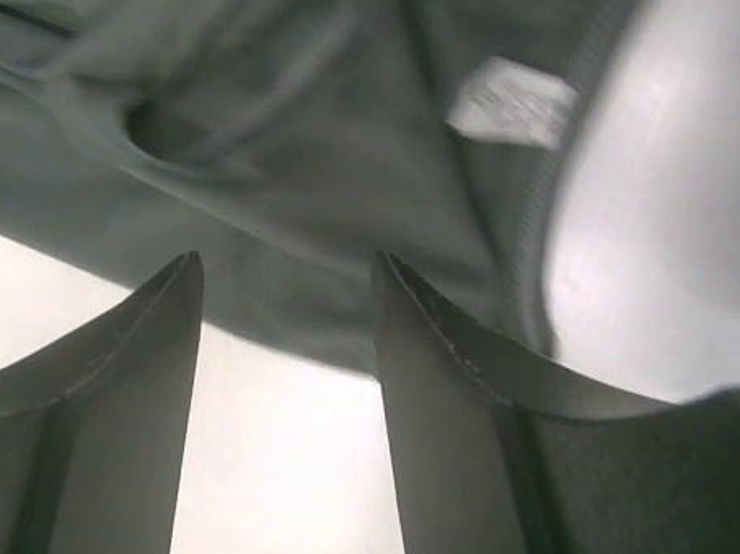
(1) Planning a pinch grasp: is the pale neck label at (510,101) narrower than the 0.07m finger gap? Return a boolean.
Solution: True
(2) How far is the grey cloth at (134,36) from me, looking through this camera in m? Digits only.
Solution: 0.236
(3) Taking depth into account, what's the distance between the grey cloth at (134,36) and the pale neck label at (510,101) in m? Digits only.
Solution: 0.136
